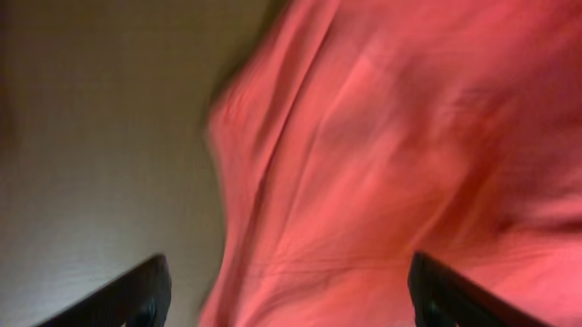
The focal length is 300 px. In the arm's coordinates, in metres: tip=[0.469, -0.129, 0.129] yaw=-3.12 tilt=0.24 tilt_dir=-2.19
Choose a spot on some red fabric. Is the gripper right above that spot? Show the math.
Red fabric: at (396, 117)
Going straight down, the gripper lands at: (264, 162)
Error right in the image: about 0.105 m
Error up in the image: about 0.033 m
Image right, in the arm's axes = (cos(yaw), sin(yaw)) = (cos(-3.12), sin(-3.12)) = (-1.000, -0.022)
Image up, in the arm's axes = (-sin(yaw), cos(yaw)) = (0.022, -1.000)
Move = error right * image right + error up * image up = 0.105 * (-1.000, -0.022) + 0.033 * (0.022, -1.000) = (-0.104, -0.035) m
Target = tip + move = (0.469, -0.129) + (-0.104, -0.035) = (0.365, -0.164) m
Distance to move = sqrt((-0.104)^2 + (-0.035)^2) = 0.110 m
Lined up (within 0.02 m)? 0.110 >= 0.02, so no
